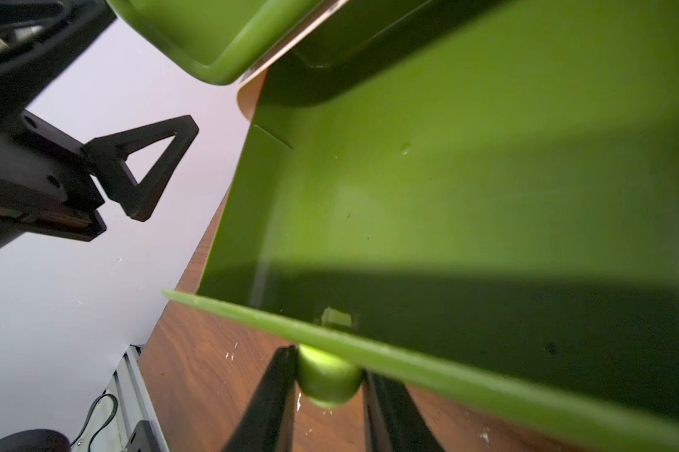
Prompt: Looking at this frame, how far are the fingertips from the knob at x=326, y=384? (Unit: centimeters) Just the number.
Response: 1.4

